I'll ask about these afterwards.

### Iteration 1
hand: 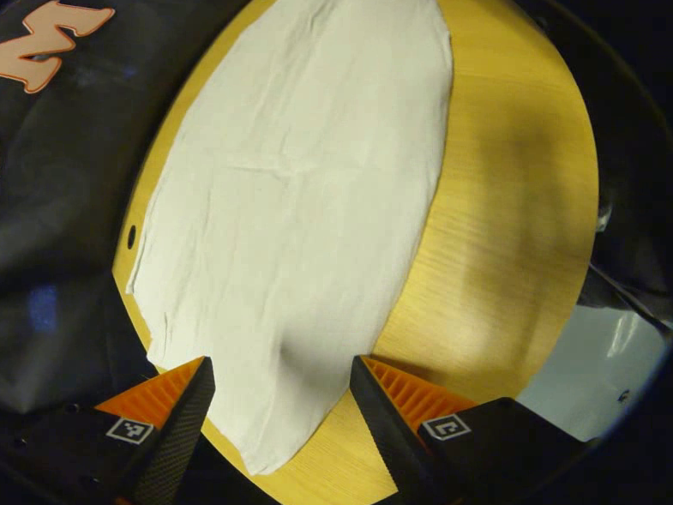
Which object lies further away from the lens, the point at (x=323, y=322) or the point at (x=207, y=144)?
the point at (x=207, y=144)

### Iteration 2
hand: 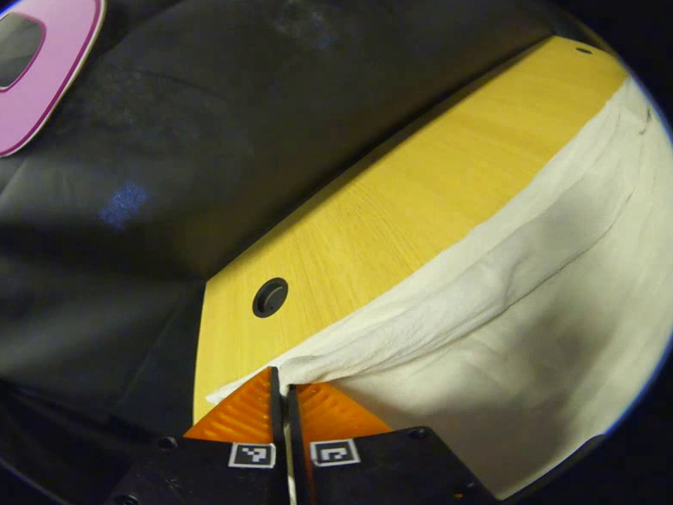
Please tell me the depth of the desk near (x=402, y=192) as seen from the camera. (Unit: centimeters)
~28.6 cm
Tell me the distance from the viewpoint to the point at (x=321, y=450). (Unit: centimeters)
~6.3 cm
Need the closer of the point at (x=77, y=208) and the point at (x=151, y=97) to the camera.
the point at (x=151, y=97)
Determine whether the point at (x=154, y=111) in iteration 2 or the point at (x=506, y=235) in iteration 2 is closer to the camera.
the point at (x=506, y=235) in iteration 2
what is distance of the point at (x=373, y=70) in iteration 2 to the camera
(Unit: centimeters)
~26.0 cm

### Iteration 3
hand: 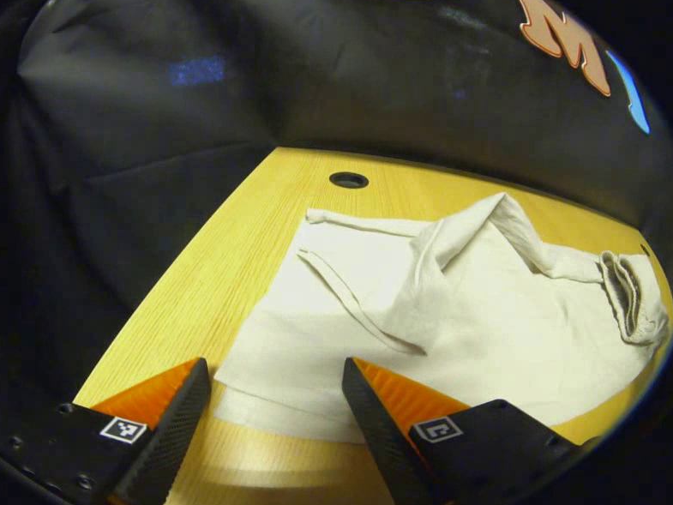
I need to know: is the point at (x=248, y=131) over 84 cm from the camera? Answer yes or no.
no
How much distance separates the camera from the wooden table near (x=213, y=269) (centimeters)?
~19.8 cm
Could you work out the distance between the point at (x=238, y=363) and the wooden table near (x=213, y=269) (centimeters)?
~9.5 cm

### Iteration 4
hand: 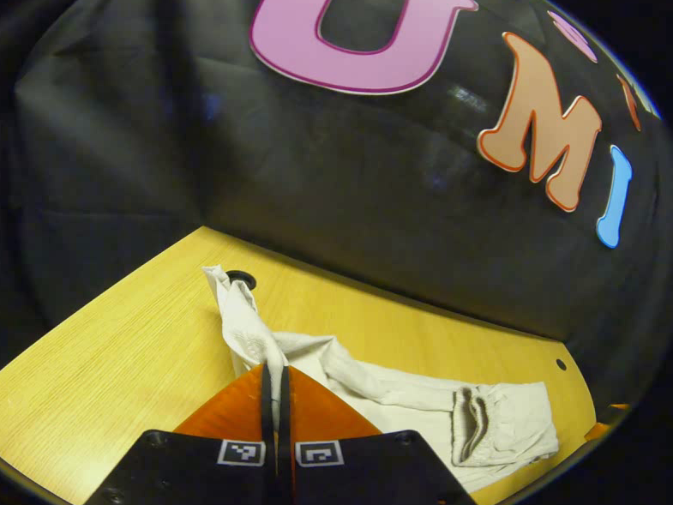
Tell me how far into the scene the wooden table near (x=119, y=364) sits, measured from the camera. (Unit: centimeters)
~18.2 cm
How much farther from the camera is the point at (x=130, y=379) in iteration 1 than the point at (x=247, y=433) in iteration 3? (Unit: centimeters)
37.6 cm
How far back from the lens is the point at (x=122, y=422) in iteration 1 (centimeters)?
~5.3 cm
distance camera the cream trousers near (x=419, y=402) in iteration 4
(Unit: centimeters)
~28.0 cm
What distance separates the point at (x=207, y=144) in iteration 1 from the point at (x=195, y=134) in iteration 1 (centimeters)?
~6.3 cm
